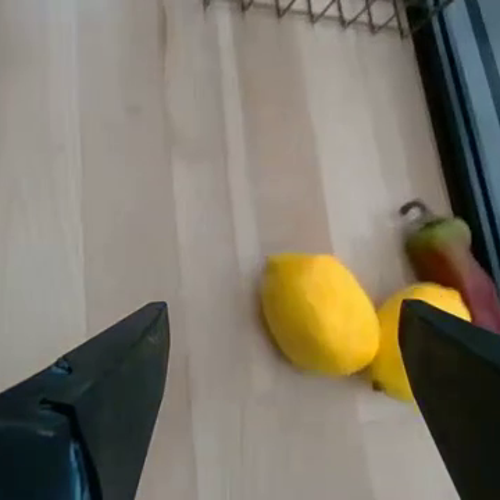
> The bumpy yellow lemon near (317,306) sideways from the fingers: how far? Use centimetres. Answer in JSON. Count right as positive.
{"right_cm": 2.8}
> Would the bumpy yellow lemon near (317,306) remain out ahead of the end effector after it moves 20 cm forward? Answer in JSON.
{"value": false}
